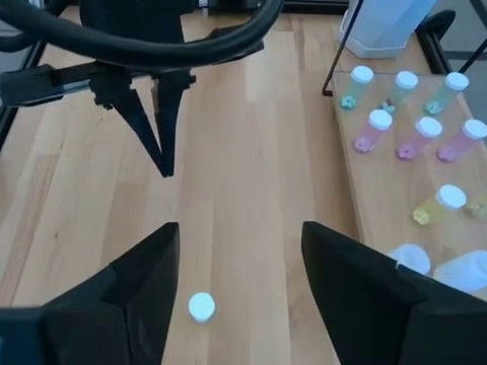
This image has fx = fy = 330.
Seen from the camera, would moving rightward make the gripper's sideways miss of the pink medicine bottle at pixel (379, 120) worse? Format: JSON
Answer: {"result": "no"}
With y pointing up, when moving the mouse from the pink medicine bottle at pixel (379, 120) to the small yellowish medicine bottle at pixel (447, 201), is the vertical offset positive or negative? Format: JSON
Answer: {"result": "negative"}
